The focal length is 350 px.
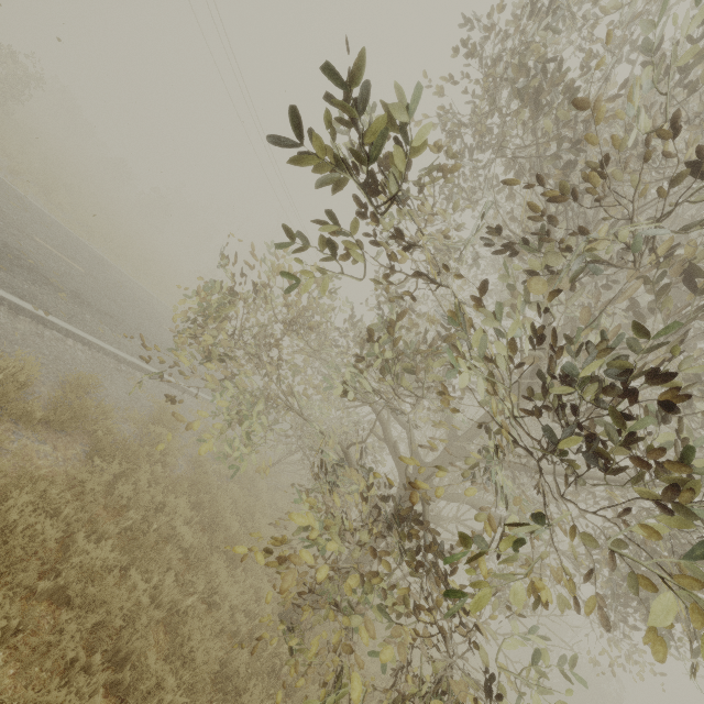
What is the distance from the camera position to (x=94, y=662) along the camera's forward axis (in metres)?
3.76

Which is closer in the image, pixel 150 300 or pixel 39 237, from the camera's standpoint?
pixel 39 237

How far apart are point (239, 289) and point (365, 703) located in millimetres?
33091

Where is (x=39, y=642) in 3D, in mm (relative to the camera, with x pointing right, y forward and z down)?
(-3096, 3482, 2878)

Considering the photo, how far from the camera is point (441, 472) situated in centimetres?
233

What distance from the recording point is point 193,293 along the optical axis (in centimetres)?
618

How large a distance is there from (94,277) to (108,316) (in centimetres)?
209

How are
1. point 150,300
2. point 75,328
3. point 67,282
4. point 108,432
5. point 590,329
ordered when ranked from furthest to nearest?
point 150,300 > point 67,282 > point 75,328 > point 108,432 > point 590,329

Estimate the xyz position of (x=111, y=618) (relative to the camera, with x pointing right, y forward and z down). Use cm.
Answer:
(-271, 397, 301)

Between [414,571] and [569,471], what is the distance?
1905mm

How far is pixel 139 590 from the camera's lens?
455 centimetres

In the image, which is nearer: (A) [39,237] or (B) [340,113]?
(B) [340,113]

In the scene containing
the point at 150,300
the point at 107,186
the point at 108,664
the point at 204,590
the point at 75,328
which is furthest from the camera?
the point at 107,186

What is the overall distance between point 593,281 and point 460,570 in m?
25.8

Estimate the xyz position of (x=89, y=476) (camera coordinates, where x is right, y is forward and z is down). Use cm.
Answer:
(-373, 500, 177)

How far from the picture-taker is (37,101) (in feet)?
92.0

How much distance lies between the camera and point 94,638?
13.4ft

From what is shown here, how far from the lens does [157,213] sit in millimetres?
34812

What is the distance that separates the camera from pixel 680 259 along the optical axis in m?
2.74

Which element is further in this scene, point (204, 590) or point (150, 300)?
point (150, 300)

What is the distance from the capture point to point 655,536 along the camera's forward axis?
175 centimetres

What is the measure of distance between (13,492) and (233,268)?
114ft
